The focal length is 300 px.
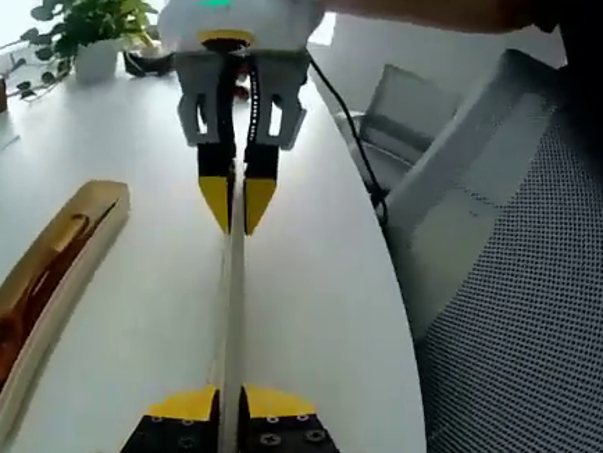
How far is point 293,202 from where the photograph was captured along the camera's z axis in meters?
0.304

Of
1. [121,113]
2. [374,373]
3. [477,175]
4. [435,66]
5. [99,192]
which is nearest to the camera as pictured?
[374,373]

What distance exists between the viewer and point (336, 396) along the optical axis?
0.507 feet

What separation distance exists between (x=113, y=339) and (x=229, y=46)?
177 millimetres

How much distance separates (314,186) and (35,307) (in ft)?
0.977

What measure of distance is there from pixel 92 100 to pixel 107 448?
664 millimetres

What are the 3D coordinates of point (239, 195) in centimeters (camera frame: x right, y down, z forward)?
(-4.3, -2.2, 20.3)

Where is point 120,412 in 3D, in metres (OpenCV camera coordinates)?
(-0.093, 0.099, 0.112)

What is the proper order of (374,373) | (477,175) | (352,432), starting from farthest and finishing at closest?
(477,175) → (374,373) → (352,432)

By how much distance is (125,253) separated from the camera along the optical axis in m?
0.198

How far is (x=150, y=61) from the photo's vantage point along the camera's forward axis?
2.257 feet

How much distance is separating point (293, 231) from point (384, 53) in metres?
2.156

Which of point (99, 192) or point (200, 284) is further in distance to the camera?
point (99, 192)

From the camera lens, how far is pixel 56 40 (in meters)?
0.457

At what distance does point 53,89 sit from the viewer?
565 mm

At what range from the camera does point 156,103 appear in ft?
1.599

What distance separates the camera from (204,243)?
22.7 cm

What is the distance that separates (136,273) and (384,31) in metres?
2.282

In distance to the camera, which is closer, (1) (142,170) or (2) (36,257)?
(2) (36,257)

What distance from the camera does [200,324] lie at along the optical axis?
171 millimetres

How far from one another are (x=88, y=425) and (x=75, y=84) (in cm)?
93.4

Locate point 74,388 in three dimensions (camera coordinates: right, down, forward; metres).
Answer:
(-0.124, 0.091, 0.110)

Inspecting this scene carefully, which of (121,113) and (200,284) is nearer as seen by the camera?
(200,284)
